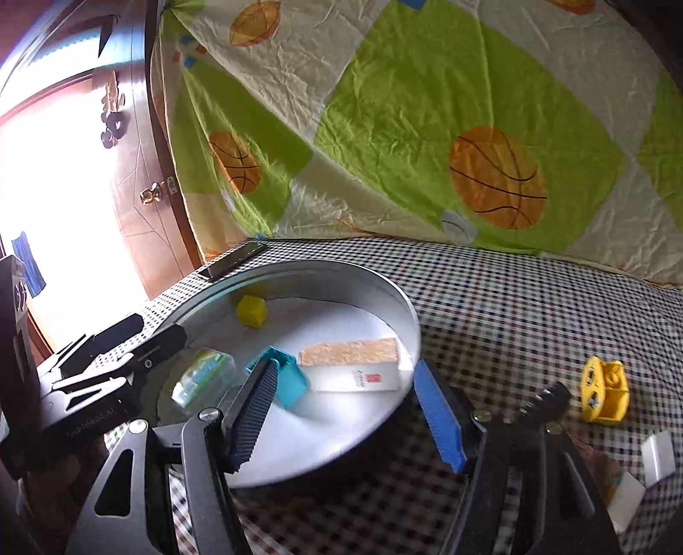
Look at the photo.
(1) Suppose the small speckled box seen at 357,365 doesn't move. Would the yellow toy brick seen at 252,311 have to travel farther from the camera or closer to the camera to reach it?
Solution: closer
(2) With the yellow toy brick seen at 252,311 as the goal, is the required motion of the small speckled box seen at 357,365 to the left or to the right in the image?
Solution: left
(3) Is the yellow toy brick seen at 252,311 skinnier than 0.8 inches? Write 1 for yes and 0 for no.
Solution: 0
